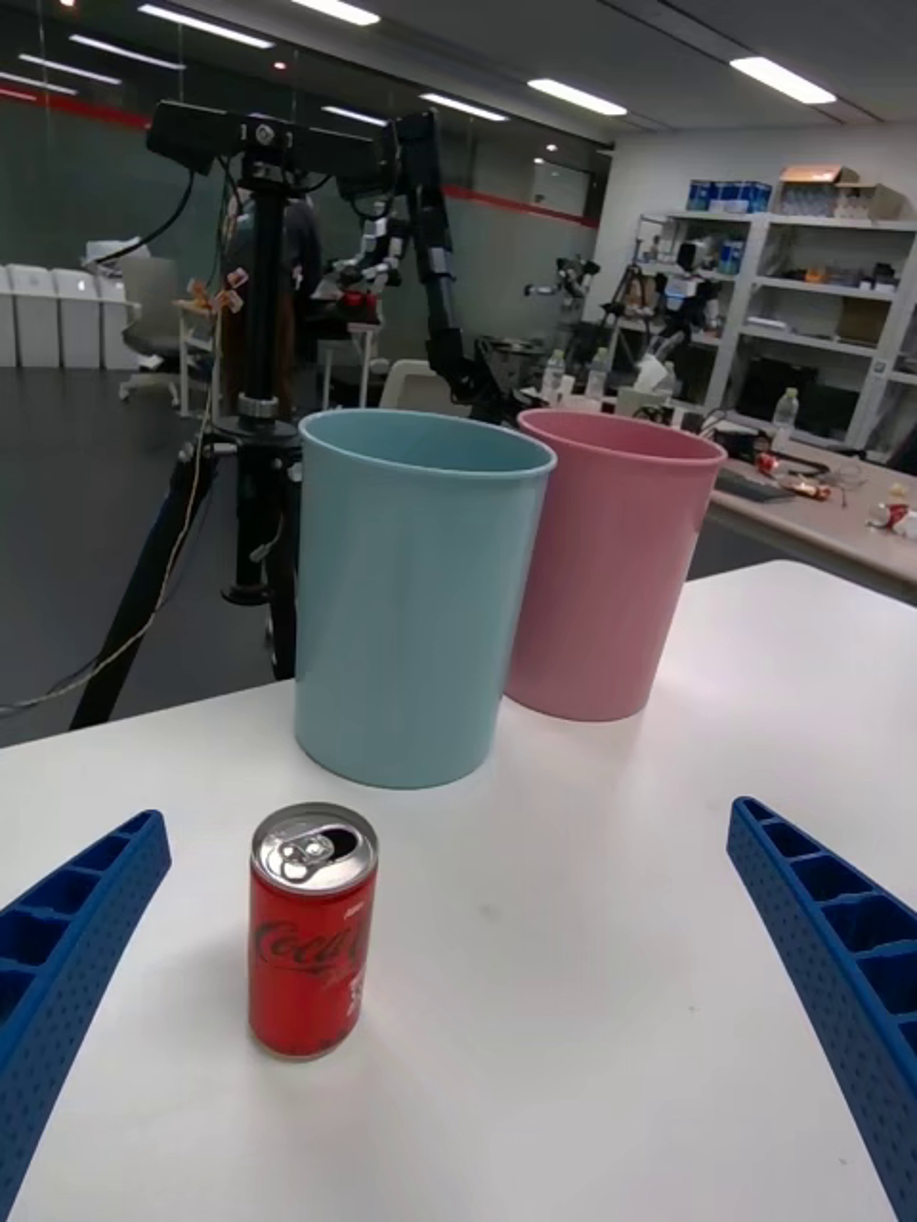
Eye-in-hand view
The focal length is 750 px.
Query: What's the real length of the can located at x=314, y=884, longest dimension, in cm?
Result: 11.0 cm.
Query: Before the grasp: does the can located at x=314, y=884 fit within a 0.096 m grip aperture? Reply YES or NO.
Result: YES.
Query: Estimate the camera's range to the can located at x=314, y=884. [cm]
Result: 28.8 cm.
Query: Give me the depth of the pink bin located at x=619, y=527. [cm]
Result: 53.8 cm.
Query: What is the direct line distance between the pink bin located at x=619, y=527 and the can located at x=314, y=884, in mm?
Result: 347 mm.
